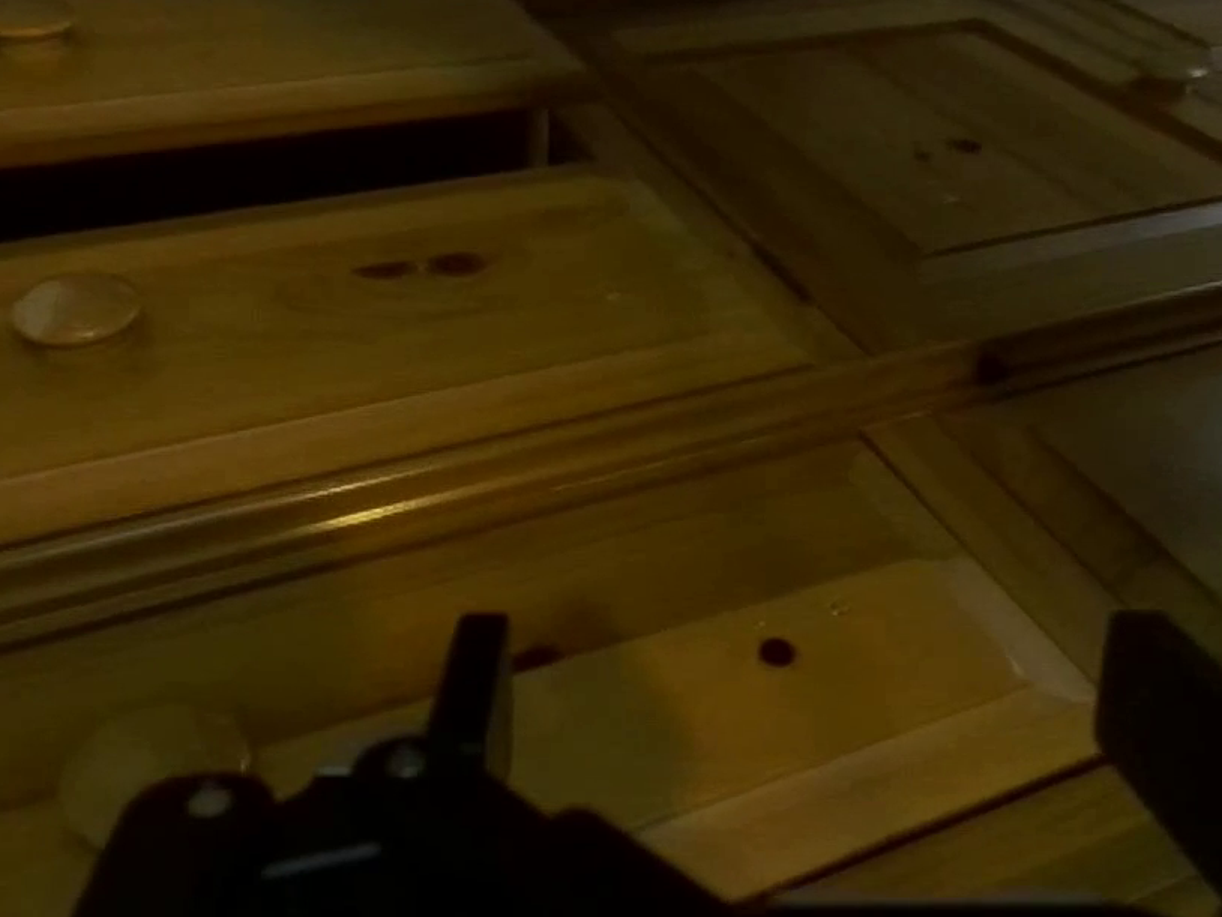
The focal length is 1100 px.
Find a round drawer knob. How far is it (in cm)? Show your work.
Location: (80, 308)
Endpoints: (12, 310), (140, 310)
Size in pixels = 140 - 12 = 128 px
Physical size: about 4.5 cm
Depth = focal length * physical size / size in pixels = 1100 * 4.5 / 128 = 38.7 cm
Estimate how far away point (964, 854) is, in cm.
28.9
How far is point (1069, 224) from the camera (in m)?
0.565
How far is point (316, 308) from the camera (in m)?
0.441
